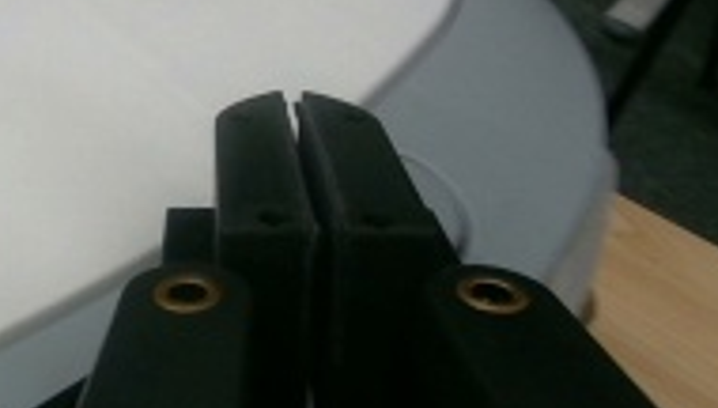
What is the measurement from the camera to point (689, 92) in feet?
4.951

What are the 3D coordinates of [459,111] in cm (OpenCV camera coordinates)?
(1.6, -1.5, 13.7)

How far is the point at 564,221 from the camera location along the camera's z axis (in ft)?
0.433

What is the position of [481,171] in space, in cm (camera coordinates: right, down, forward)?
(1.8, -0.5, 13.1)

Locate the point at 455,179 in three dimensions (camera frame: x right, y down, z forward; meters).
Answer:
(0.014, -0.004, 0.129)

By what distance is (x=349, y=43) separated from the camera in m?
0.142

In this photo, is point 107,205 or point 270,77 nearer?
point 107,205

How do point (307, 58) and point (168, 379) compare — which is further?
point (307, 58)

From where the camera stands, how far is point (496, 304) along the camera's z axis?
75 mm

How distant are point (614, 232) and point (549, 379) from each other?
0.413 meters

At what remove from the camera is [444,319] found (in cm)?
7.2

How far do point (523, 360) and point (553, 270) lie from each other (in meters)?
0.062

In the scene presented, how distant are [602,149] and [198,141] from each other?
72 millimetres

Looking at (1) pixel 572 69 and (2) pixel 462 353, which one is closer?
(2) pixel 462 353

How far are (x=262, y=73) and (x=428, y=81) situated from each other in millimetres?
31

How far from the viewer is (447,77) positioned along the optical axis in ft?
0.465

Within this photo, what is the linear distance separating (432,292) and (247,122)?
3.3 cm

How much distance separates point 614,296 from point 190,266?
0.387 meters

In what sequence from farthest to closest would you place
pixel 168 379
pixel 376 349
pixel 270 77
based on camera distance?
1. pixel 270 77
2. pixel 376 349
3. pixel 168 379

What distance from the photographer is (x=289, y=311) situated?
80 mm

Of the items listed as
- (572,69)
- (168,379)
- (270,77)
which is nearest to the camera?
(168,379)

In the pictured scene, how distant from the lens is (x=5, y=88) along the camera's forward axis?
0.358 feet

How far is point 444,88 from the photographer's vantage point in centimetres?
14.0
